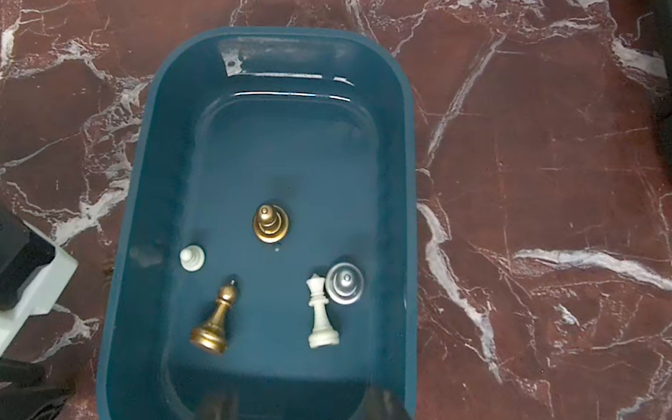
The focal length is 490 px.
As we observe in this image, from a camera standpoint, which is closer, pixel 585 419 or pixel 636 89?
pixel 585 419

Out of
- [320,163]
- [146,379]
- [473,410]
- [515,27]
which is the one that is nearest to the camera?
[146,379]

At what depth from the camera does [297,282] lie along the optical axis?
335 millimetres

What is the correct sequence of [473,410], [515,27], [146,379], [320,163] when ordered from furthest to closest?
[515,27], [320,163], [473,410], [146,379]

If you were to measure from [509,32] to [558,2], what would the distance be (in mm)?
48

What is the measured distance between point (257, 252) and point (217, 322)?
4.9 centimetres

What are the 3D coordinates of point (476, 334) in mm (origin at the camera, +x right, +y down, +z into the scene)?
(88, 71, 334)

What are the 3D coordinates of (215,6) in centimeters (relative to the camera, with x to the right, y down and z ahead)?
(-10.2, -15.9, 38.3)

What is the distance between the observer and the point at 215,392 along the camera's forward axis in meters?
0.319

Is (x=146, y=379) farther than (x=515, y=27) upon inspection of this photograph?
No

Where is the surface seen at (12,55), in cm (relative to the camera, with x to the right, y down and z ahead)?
(-26.8, -11.9, 37.0)

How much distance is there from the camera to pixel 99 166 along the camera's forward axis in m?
0.353

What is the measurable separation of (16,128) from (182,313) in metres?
0.194

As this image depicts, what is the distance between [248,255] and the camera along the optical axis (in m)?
0.338

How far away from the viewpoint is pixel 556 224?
1.146 ft

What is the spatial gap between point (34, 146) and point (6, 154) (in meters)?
0.022

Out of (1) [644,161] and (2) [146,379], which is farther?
(1) [644,161]

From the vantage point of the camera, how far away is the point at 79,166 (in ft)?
1.155

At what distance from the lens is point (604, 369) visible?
331 mm

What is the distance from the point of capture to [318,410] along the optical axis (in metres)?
0.318

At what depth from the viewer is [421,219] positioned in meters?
0.349

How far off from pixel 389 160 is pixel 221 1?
193 millimetres

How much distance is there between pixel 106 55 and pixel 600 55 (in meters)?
0.389
